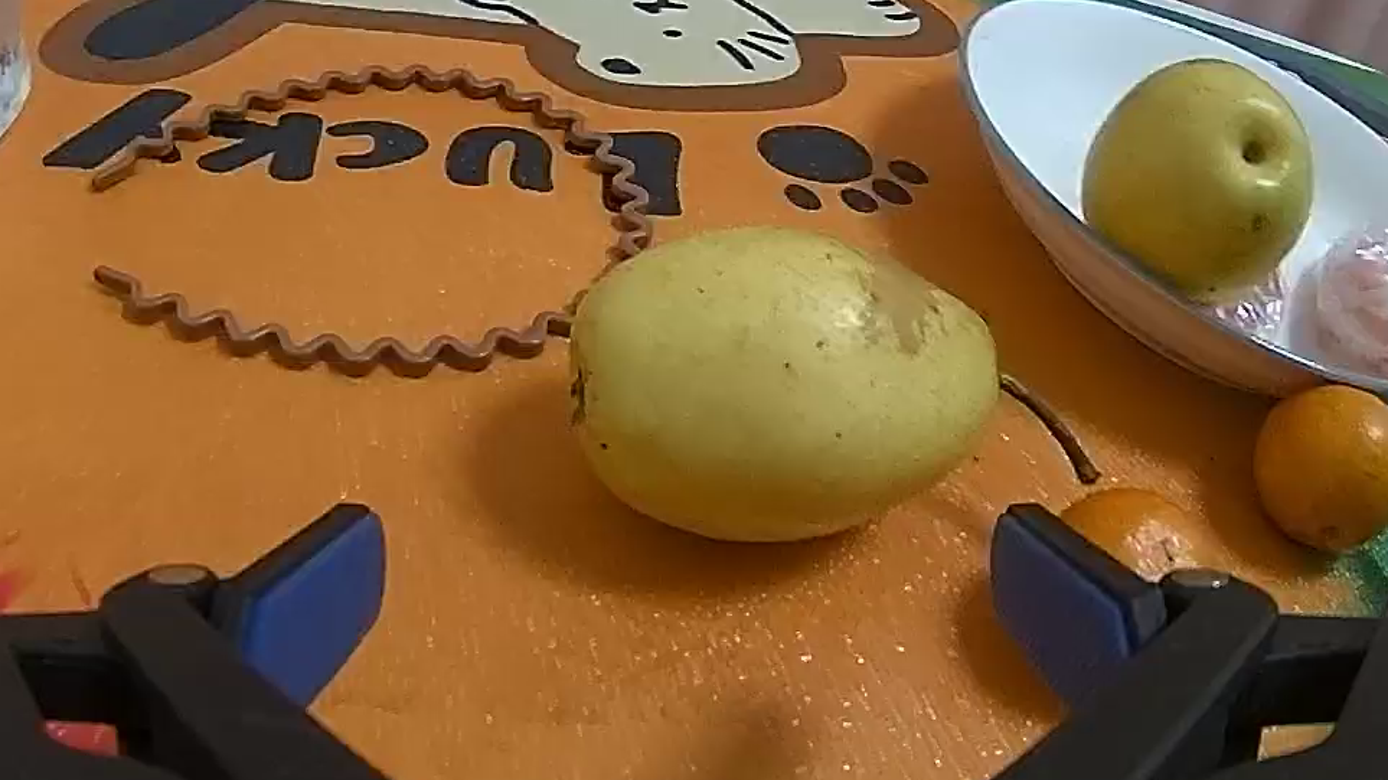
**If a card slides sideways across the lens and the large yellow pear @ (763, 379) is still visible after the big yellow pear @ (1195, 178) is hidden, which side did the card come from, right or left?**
Right

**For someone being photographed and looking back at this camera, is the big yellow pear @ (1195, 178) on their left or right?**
Left

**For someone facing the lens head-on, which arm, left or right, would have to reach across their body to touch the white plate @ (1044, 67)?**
Right

